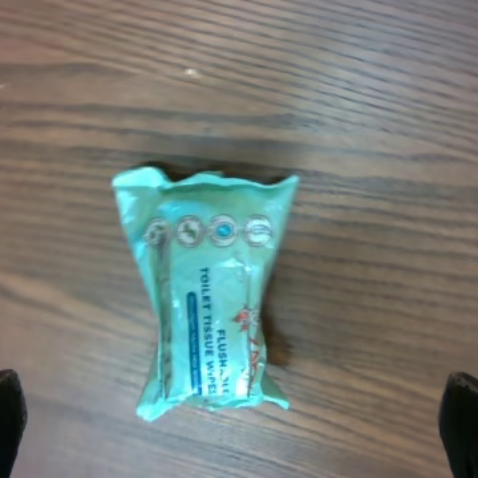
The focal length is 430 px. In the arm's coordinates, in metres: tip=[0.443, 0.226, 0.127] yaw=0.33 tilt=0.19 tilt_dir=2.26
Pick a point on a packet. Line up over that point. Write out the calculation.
Packet: at (205, 221)
Spot straight below the gripper: (246, 264)
Gap right in the picture ≈ -0.019 m
Gap up in the picture ≈ 0.017 m
Picture right, in the arm's axes = (cos(yaw), sin(yaw)) = (cos(0.33), sin(0.33)) = (0.946, 0.324)
Picture up, in the arm's axes = (-sin(yaw), cos(yaw)) = (-0.324, 0.946)
Move = gap right × picture right + gap up × picture up = -0.019 × (0.946, 0.324) + 0.017 × (-0.324, 0.946) = (-0.023, 0.010) m
Target = tip + move = (0.443, 0.226) + (-0.023, 0.010) = (0.420, 0.236) m
Distance to move = √((-0.023)² + 0.010²) = 0.025 m
Lined up already (within 0.02 m)? 0.025 ≥ 0.02, so no
